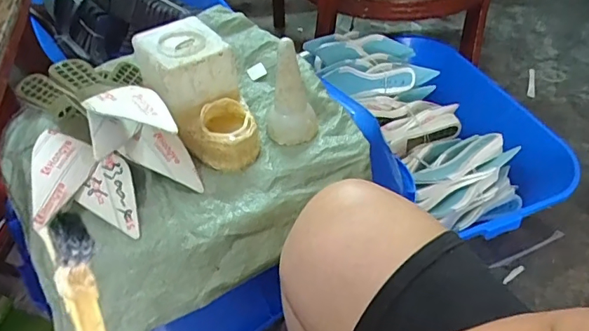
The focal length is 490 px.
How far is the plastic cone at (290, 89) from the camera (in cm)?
64.5
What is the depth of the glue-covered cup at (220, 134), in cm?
65.5
